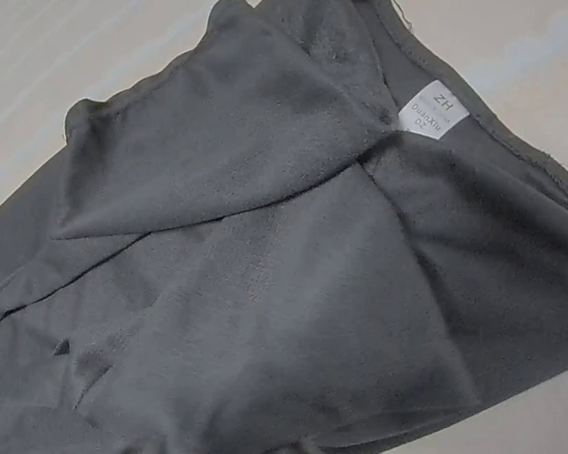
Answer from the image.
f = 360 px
(1) How far into the scene is the point at (279, 77), counting from the camera? Use centimeters. Round it.
Solution: The camera sees the point at (279, 77) at a depth of 15 cm.
(2) The point at (235, 275): less than 23 cm from camera? Reply YES or NO.
Solution: YES
(3) Need depth of the point at (28, 396) from the camera. Use centimeters. Round it.
Solution: The z-distance from the camera to the point at (28, 396) is 15 cm.
(4) please estimate depth for the point at (187, 307)
Use centimeters. Round it.
Solution: The point at (187, 307) has a depth from the camera of 14 cm.
(5) What's the distance from my viewpoint to the point at (517, 395)? Use centimeters. Round it.
Solution: Looking through the camera, the point at (517, 395) is about 11 cm away.
